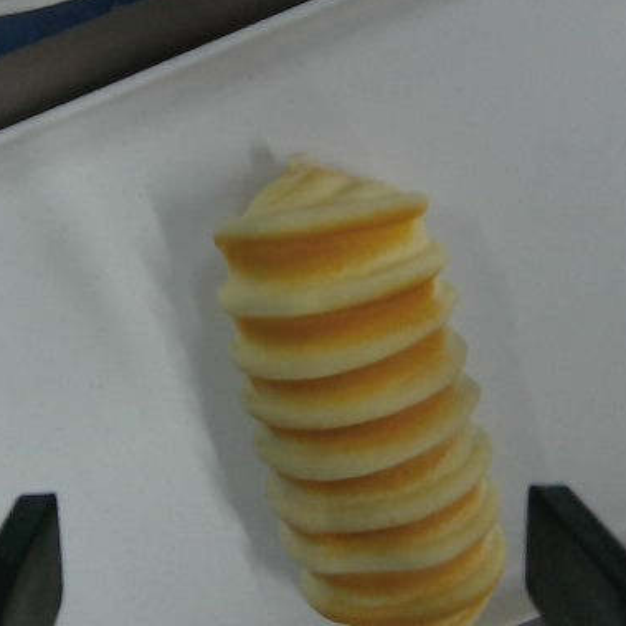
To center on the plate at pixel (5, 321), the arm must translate left.
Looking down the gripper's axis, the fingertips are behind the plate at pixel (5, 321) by 77mm.
